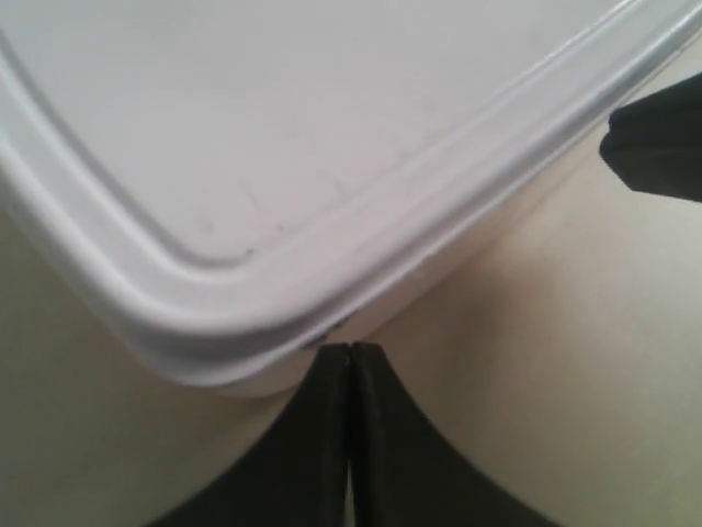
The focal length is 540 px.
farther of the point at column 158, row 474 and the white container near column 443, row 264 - the white container near column 443, row 264
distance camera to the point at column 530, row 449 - 14 cm
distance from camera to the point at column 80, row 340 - 15 cm
